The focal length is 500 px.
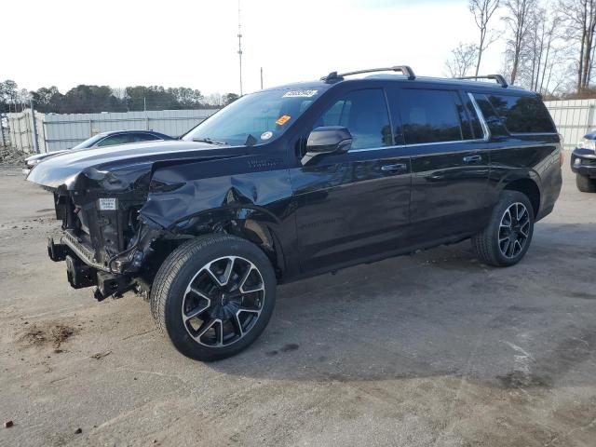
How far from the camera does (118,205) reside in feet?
10.5

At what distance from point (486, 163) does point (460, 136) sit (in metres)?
0.44

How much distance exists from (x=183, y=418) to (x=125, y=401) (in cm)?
43

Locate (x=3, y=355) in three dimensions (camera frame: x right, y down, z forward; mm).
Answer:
(-2124, 950, 3596)

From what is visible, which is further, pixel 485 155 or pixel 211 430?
pixel 485 155

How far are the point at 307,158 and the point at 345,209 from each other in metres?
0.53

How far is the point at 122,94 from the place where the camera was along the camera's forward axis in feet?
101

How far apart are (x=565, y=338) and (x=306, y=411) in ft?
7.19

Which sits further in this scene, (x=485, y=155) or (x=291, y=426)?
(x=485, y=155)

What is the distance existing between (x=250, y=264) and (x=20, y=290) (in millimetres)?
2891

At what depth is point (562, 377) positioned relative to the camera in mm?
3211

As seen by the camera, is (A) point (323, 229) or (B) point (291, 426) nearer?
(B) point (291, 426)

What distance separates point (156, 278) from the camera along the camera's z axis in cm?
328

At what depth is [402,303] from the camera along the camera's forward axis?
4.55 metres

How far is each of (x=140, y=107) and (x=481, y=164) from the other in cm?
2384

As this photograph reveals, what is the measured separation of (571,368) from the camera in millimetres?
3322

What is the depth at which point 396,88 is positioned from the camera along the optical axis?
436 cm

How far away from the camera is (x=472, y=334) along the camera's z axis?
152 inches

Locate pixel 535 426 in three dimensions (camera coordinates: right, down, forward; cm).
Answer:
(129, 110, 271)

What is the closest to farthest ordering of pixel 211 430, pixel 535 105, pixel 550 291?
pixel 211 430 < pixel 550 291 < pixel 535 105

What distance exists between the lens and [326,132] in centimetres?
355

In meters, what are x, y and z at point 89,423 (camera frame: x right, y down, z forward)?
(-1.16, 1.11, 2.78)

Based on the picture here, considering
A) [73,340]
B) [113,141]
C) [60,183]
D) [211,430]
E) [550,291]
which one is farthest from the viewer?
[113,141]
